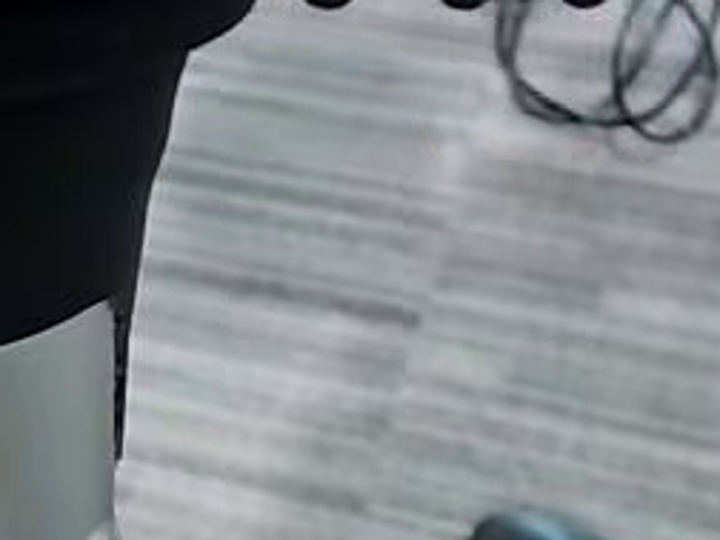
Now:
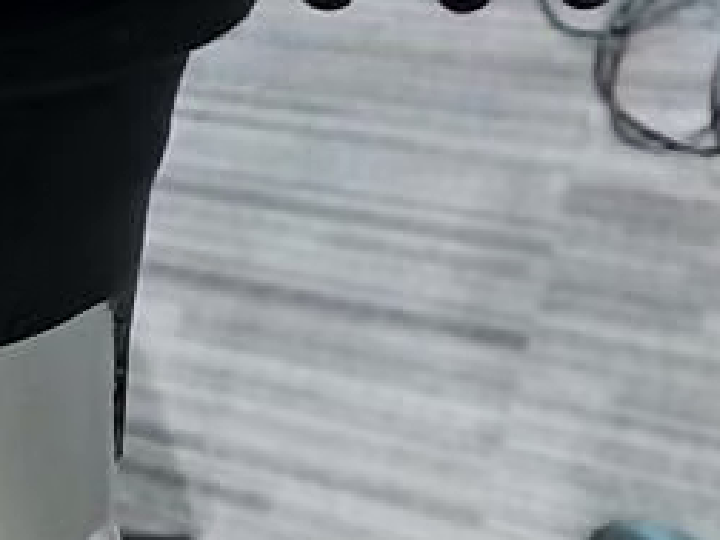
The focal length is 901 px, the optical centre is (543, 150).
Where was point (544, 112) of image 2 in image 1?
[440, 78]
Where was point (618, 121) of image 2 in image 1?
[518, 90]
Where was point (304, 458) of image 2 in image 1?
[170, 444]
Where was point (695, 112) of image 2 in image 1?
[598, 84]
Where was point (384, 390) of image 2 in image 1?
[260, 370]
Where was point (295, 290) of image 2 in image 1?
[165, 263]
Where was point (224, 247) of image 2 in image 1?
hidden
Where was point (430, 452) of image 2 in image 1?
[308, 436]
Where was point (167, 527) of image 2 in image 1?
hidden
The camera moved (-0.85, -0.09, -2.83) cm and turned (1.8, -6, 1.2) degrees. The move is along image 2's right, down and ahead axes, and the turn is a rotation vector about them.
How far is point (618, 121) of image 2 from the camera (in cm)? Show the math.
Same point in image 1: (518, 90)
Lens distortion: small
Without the rotation = (518, 90) rotated by (-1.8, 6, -1.2) degrees = (612, 118)
Disparity in x = 612 - 618 = -6 px, too small to triangulate
Depth ≈ 70.2 cm
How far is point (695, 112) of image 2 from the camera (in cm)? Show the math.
Same point in image 1: (598, 84)
Lens distortion: small
Without the rotation = (598, 84) rotated by (-1.8, 6, -1.2) degrees = (692, 110)
Disparity in x = 692 - 695 = -3 px, too small to triangulate
Depth ≈ 69.1 cm
